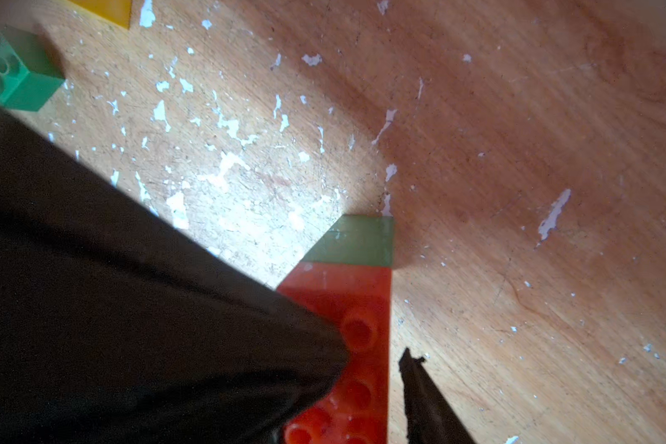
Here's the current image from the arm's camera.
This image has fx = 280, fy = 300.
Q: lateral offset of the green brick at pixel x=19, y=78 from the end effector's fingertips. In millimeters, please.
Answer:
left: 188
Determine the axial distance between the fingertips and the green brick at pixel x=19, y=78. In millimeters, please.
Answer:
113
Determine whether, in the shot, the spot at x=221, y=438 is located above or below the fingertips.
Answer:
below
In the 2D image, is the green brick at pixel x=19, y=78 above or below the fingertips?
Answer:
above
